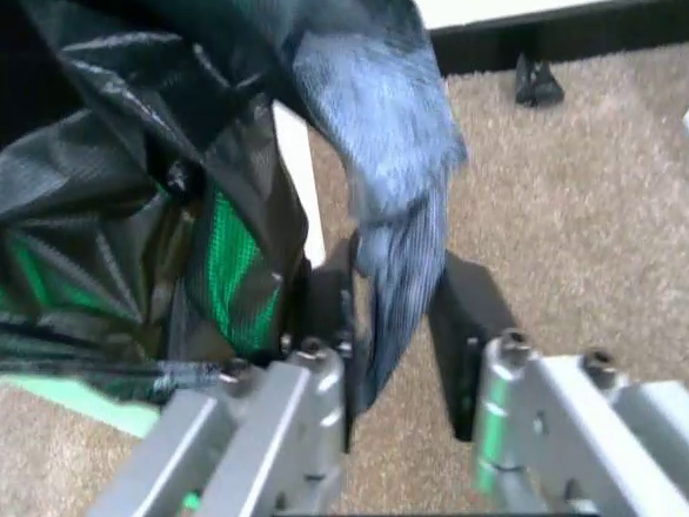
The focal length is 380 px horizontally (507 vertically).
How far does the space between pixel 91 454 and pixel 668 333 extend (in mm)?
502

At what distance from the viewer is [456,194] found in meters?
0.397

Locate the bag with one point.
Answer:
(113, 187)

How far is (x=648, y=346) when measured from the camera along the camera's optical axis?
30.7 centimetres

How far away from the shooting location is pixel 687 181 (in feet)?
1.197

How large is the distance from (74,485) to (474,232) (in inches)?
15.89

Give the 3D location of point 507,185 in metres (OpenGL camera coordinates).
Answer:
(0.168, 0.057, -0.393)

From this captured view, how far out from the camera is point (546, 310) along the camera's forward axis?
1.087 ft

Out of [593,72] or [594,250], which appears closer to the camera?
[594,250]

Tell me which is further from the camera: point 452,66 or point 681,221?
point 452,66

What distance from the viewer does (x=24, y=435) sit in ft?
1.161

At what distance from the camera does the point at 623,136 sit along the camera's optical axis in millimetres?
395

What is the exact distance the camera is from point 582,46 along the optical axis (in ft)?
1.440

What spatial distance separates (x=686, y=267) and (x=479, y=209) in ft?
0.581

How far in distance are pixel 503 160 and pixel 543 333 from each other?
0.150 meters

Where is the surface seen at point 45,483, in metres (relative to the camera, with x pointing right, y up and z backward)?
(-0.264, -0.149, -0.333)

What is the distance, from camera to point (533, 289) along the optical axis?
342 millimetres
